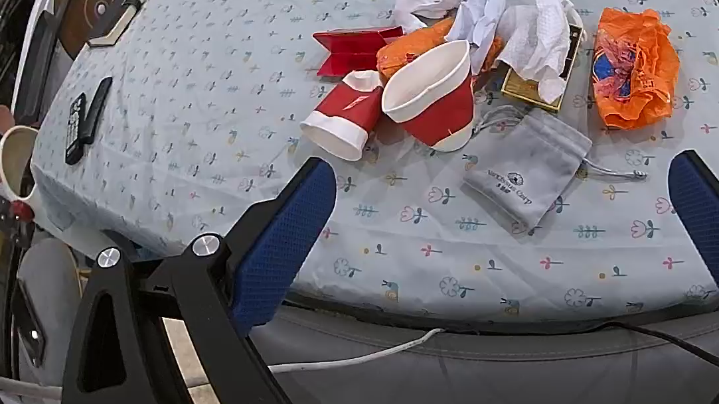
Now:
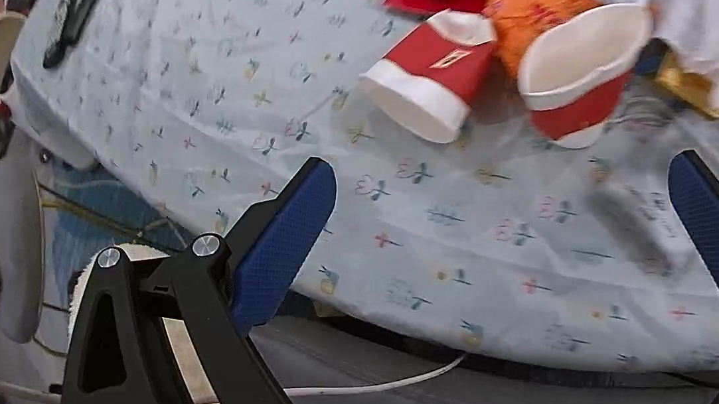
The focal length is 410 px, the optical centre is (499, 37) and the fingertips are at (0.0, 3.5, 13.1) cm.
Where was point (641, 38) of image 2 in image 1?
[465, 61]
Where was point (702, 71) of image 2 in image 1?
[530, 77]
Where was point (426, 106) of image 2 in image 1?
[342, 136]
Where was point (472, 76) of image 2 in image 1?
[369, 111]
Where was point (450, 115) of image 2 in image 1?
[357, 139]
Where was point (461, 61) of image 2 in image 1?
[362, 102]
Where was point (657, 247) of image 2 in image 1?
[514, 211]
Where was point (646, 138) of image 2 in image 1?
[505, 135]
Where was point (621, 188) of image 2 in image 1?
[483, 172]
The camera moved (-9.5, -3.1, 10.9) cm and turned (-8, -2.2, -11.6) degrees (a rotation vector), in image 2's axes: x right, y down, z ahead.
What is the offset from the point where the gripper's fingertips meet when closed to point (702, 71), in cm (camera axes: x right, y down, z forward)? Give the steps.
Match in image 1: (530, 77)
Lens distortion: too large to triangulate
Estimated depth ≈ 24.3 cm
Right of the camera ≈ 13.2 cm
Down from the camera ≈ 2.2 cm
From the fingertips = (right, down, depth) - fingertips = (13.2, 2.2, 24.3) - (0.0, 3.5, 13.1) = (13.2, -1.3, 11.2) cm
If I closed now, would that point be between the fingertips? no
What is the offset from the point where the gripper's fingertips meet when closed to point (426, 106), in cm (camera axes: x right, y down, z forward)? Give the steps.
Match in image 1: (342, 136)
Lens distortion: too large to triangulate
Estimated depth ≈ 23.2 cm
Right of the camera = (x - centre x) · depth / focal length = (426 - 499) · 23.2 / 410 = -4.1 cm
Down from the camera = (y - centre y) · depth / focal length = (106 - 37) · 23.2 / 410 = 3.9 cm
From the fingertips = (right, down, depth) - fingertips = (-4.1, 3.9, 23.2) - (0.0, 3.5, 13.1) = (-4.1, 0.4, 10.1) cm
If I closed now, would that point be between the fingertips? no
